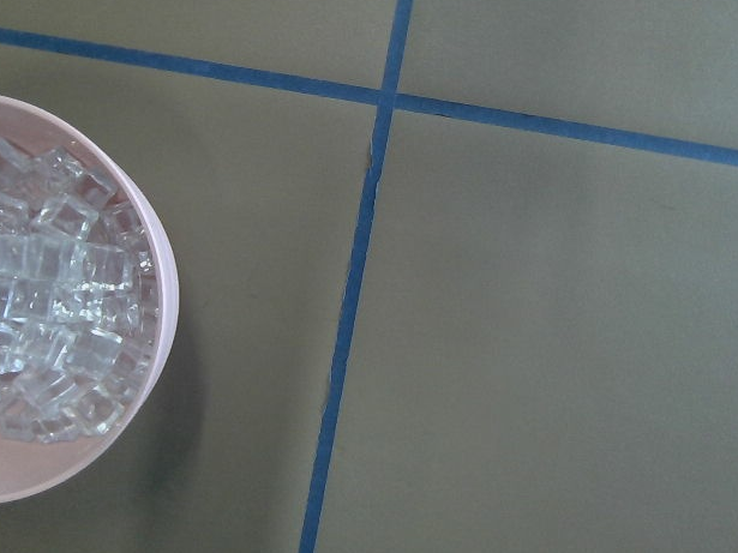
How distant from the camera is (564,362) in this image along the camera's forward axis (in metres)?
0.355

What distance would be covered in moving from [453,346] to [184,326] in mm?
175

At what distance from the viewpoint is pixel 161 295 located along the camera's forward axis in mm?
268

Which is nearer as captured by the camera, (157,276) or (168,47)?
(157,276)

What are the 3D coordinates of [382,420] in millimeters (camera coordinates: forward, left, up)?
(359, -9, -93)

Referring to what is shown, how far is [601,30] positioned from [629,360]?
209 millimetres

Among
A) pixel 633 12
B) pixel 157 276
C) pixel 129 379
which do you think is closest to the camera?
pixel 157 276

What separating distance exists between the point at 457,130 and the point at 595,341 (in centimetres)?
16.1

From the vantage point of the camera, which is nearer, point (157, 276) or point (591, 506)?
point (157, 276)

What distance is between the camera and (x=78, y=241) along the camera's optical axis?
30.8 cm

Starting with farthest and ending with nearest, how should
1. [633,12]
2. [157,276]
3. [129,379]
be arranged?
1. [633,12]
2. [129,379]
3. [157,276]

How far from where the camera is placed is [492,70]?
0.352 meters

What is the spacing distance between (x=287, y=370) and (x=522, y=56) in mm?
250

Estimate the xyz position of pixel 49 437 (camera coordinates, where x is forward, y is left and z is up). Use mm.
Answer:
(315, 182, -92)

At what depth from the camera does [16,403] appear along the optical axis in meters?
0.313

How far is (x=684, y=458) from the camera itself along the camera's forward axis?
1.162ft

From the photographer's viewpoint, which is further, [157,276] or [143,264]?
[143,264]

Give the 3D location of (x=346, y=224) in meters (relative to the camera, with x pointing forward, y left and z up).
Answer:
(0.356, 0.015, 0.033)

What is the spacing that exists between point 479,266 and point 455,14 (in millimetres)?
160

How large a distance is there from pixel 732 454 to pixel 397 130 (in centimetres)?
29.8

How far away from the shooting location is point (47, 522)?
1.202 ft

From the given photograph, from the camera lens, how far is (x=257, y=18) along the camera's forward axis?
0.355m

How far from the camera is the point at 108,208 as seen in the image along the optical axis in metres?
0.321
